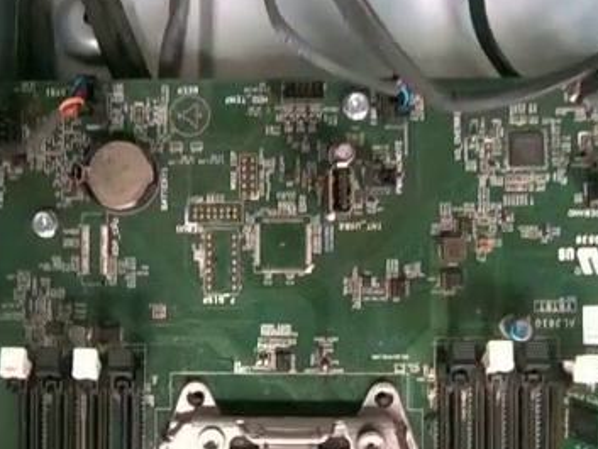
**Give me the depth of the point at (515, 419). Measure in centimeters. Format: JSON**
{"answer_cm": 19.9}

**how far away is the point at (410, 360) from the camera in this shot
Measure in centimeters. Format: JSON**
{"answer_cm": 20.3}

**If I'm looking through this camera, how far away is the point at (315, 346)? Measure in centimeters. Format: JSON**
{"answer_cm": 20.2}

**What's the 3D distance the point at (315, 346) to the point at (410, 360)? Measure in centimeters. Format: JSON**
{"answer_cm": 2.9}

